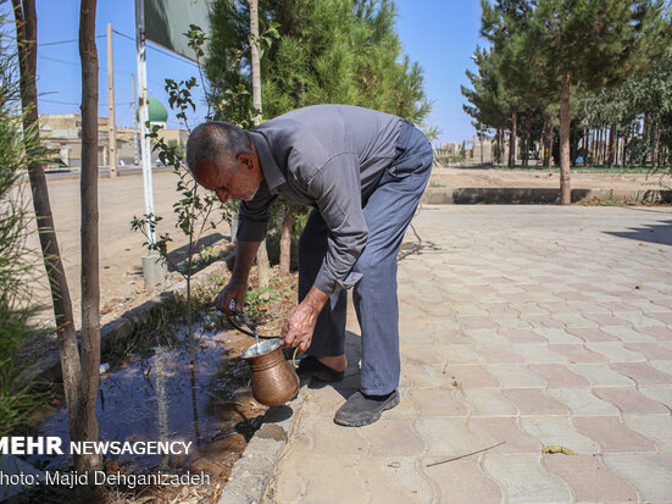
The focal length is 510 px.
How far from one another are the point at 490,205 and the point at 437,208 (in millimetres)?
1654

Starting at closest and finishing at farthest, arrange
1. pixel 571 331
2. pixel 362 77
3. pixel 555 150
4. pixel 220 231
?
pixel 571 331 → pixel 362 77 → pixel 220 231 → pixel 555 150

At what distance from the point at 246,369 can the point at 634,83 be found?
63.6 feet

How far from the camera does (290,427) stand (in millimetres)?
2319

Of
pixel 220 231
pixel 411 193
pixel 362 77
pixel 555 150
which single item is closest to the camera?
pixel 411 193

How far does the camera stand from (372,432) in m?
2.30

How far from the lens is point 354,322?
12.7 feet

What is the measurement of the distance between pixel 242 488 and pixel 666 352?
2.63 metres

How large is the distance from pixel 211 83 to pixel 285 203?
135 centimetres

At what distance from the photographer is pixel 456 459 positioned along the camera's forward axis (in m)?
2.05

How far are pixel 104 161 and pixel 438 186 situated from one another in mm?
39948

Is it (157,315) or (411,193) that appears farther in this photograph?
(157,315)

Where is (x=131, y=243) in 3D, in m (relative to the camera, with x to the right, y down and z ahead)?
(-3.20, -0.13, 8.02)

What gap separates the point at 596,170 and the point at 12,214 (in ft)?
99.9

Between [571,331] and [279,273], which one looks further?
[279,273]

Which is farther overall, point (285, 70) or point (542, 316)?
point (285, 70)

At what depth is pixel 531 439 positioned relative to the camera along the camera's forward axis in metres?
2.17

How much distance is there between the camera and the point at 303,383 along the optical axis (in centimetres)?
278

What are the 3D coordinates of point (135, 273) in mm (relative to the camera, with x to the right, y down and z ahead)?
(-2346, 258, 6022)

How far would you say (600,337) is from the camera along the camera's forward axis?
11.0 ft

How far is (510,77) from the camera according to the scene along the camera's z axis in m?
13.5

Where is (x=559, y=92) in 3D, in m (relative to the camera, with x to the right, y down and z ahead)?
(5.80, -4.15, 13.22)

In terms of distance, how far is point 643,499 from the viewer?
175 centimetres
